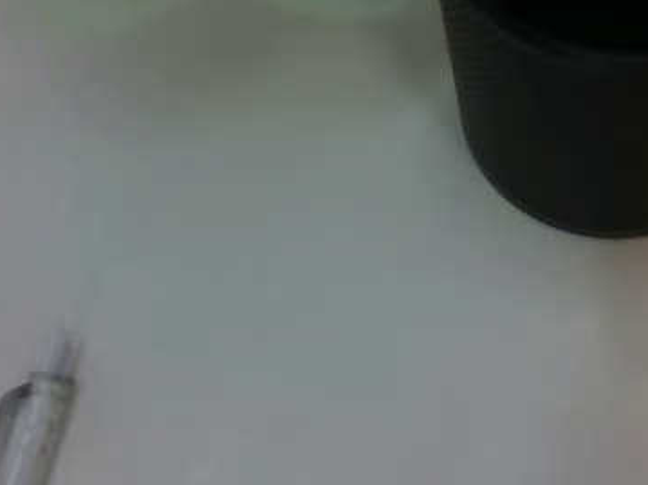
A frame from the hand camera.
The nearer to the camera, of the spot at pixel <472, 27> and the spot at pixel <455, 413>, is the spot at pixel <472, 27>.
The segment joining the spot at pixel <594, 237> and the spot at pixel <472, 27> has a length of 9.0 cm.
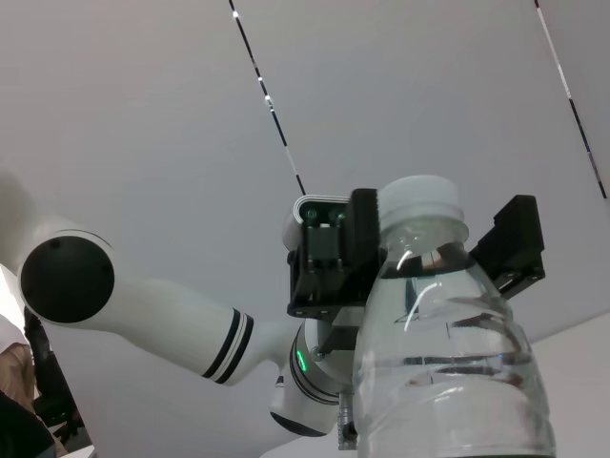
The nearer to the camera, of the spot at pixel <551, 317> and the spot at pixel <563, 397>, is the spot at pixel <563, 397>.
The segment joining the spot at pixel <551, 317> and the spot at pixel <274, 439> has a length of 44.0 cm.
